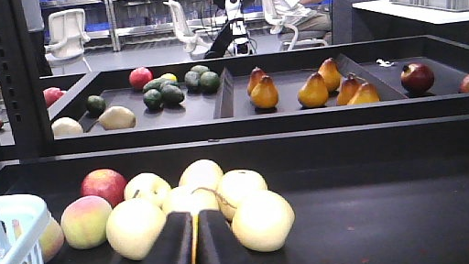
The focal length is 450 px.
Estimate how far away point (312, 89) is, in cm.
115.3
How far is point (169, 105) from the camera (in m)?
1.349
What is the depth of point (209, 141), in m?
0.846
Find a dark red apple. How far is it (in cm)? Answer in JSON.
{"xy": [418, 78], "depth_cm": 114.2}
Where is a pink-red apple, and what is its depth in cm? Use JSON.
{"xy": [141, 75], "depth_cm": 154.6}
